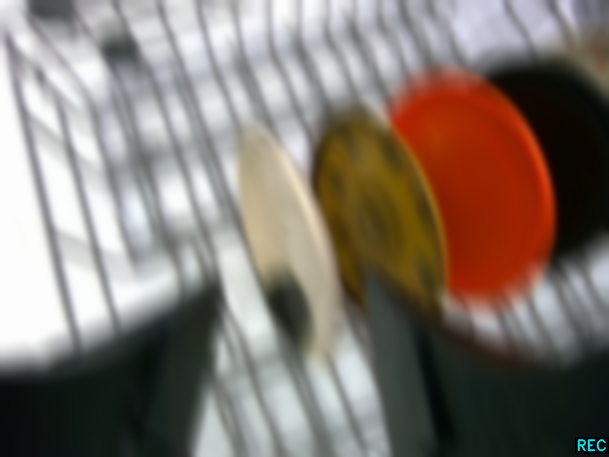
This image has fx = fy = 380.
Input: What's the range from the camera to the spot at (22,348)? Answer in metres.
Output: 0.281 metres
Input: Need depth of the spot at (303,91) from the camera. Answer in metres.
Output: 0.351 metres
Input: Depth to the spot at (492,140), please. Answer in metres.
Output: 0.213 metres
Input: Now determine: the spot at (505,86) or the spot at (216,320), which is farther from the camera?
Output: The spot at (505,86)
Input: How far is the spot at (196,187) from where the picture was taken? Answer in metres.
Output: 0.321 metres
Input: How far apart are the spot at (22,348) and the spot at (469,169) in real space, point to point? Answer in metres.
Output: 0.345 metres
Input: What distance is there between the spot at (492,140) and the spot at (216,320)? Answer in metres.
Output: 0.179 metres
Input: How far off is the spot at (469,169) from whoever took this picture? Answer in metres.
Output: 0.234 metres
